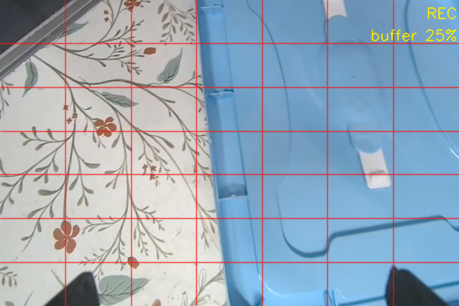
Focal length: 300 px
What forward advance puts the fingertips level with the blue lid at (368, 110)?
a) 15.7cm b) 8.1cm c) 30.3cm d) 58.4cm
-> a
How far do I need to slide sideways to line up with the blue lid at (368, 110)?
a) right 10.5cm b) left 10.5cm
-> a
